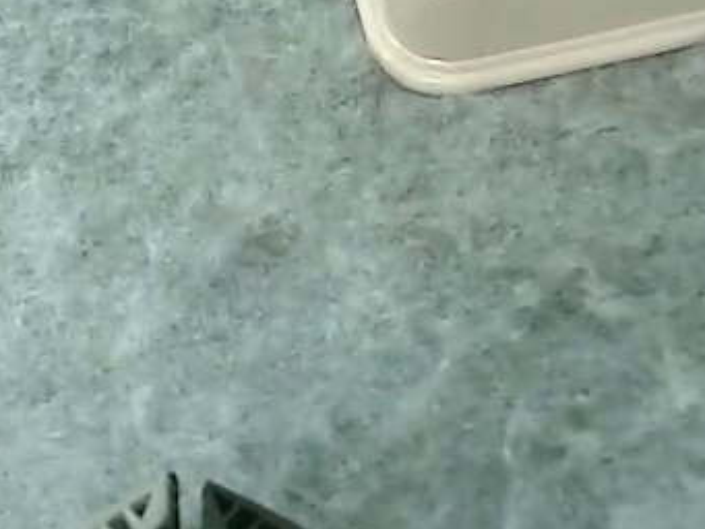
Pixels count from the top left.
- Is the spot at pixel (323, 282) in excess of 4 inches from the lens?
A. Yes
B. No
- A
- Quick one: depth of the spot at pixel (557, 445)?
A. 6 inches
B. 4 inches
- A
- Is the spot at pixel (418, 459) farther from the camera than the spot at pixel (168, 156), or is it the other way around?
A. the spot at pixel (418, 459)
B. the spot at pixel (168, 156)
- B
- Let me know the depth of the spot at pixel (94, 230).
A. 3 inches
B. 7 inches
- B
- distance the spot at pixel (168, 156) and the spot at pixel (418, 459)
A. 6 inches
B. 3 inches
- B
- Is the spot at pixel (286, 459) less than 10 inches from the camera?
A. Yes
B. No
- A
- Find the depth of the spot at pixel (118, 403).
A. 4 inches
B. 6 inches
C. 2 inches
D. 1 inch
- B
